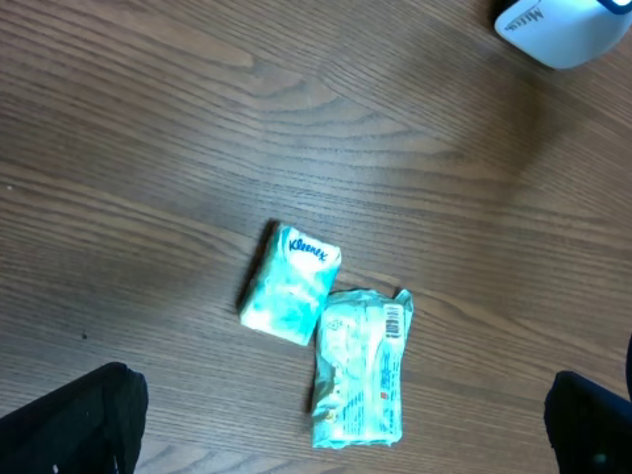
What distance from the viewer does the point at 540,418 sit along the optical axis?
16.29 inches

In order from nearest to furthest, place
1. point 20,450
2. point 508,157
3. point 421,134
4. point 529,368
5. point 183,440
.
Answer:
point 20,450 → point 183,440 → point 421,134 → point 508,157 → point 529,368

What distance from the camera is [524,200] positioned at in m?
0.382

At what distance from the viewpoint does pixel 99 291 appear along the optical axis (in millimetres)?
293

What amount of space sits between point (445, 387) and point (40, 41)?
1.306ft

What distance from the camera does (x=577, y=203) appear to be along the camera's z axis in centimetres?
39.9

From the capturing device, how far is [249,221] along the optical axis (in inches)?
12.43

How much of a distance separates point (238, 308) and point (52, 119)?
17.3cm

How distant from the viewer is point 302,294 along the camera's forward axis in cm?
30.0

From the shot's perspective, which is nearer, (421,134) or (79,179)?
(79,179)

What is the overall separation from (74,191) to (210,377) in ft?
0.518

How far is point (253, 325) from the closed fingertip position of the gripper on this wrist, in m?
0.208

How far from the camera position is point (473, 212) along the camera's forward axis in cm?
36.8

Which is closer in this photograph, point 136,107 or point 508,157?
point 136,107

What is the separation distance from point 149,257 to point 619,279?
449 millimetres

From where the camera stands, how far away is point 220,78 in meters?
0.300

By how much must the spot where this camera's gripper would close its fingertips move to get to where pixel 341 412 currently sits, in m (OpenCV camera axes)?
(0.015, 0.098, 0.224)

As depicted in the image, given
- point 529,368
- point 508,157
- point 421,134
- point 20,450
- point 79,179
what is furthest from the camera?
point 529,368

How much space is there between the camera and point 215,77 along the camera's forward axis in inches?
11.78

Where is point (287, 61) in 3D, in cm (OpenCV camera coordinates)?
(-2.0, -12.8, 31.2)

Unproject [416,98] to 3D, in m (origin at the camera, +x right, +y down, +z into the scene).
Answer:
(0.082, -0.112, 0.342)

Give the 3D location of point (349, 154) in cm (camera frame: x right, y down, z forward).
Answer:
(2.6, -6.4, 33.1)

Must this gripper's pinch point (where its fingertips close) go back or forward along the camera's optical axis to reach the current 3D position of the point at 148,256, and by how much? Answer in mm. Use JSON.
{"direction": "forward", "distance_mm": 204}

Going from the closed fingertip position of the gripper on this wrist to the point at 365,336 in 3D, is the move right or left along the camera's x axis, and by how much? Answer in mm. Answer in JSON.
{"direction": "right", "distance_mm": 33}

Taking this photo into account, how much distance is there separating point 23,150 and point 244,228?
144 millimetres

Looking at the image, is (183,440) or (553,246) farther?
(553,246)

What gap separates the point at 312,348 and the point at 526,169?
9.77 inches
